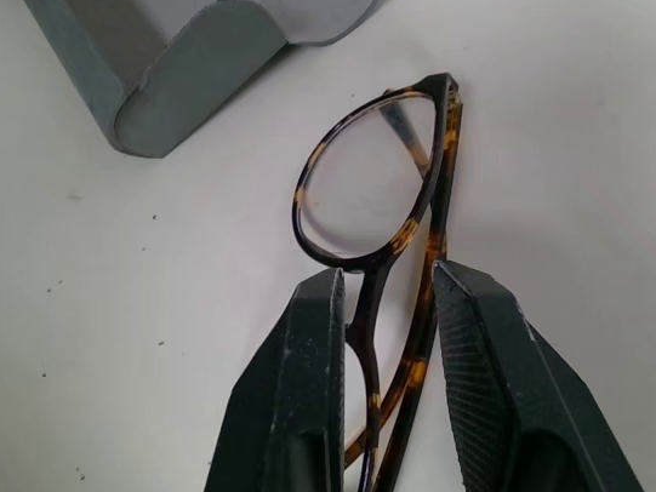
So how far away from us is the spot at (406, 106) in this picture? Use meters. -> It's 0.146 m away.
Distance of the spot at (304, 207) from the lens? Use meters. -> It's roughly 0.144 m from the lens.
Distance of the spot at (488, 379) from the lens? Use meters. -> Around 0.066 m.
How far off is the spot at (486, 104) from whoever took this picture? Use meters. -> Somewhere near 0.138 m.
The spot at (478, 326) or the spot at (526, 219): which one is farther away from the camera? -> The spot at (526, 219) is farther.
